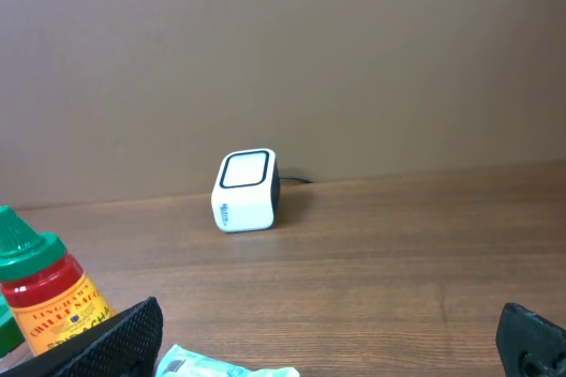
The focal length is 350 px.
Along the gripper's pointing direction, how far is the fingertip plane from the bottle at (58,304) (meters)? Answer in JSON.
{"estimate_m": 0.108}

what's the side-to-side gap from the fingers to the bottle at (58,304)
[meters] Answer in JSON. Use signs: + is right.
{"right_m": -0.185}

